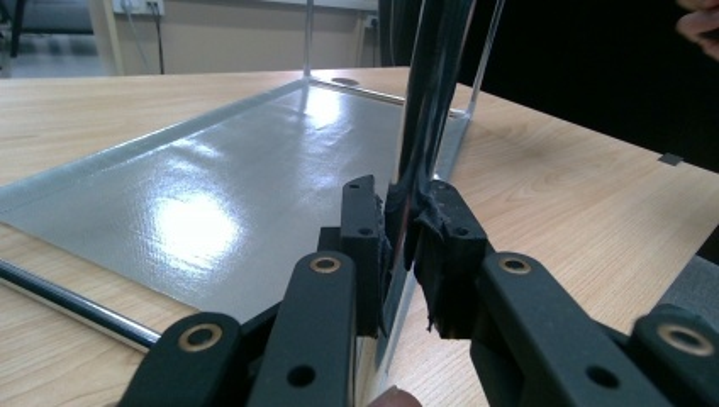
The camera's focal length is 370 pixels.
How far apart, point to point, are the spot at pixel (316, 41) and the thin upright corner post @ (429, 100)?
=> about 193 cm
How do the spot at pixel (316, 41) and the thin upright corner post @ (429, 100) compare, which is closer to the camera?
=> the thin upright corner post @ (429, 100)
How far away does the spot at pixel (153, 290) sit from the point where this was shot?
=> about 20 cm
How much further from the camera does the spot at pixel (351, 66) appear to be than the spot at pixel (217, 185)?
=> about 173 cm
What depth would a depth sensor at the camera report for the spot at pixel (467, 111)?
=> about 57 cm
